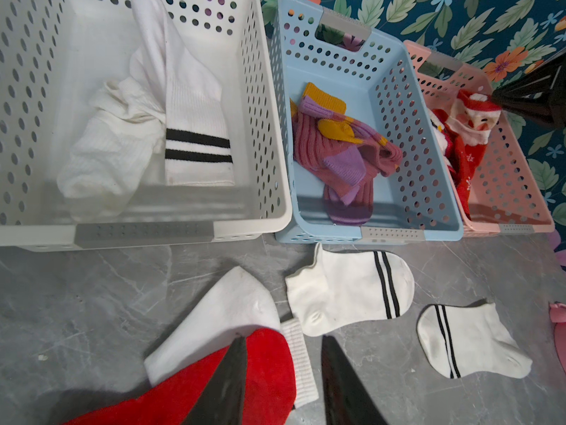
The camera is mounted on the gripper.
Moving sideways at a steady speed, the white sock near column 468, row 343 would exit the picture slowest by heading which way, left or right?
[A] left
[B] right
[A]

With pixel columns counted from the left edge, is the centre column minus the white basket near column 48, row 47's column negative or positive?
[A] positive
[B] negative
[A]

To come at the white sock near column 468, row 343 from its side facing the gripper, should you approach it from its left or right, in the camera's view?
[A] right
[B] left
[B]

